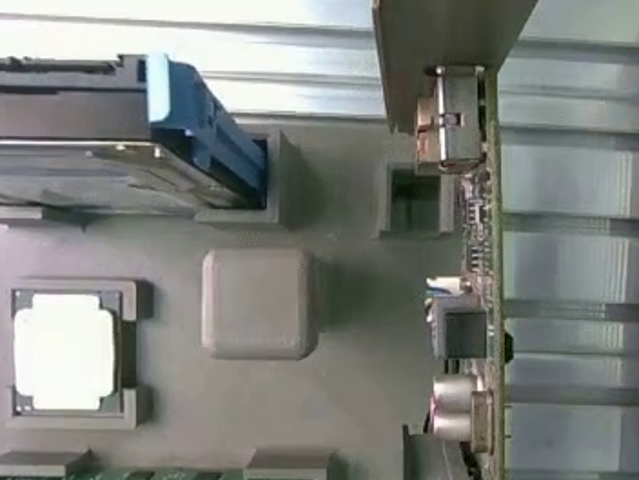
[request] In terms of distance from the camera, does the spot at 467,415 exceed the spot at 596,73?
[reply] no
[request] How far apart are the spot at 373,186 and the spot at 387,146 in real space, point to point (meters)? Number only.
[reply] 0.019
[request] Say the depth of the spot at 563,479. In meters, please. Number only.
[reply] 0.312
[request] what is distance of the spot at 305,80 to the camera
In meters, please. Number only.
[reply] 0.337
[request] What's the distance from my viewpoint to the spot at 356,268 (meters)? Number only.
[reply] 0.324
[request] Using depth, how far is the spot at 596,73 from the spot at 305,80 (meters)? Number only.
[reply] 0.133
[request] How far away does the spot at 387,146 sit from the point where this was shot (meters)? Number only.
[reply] 0.326
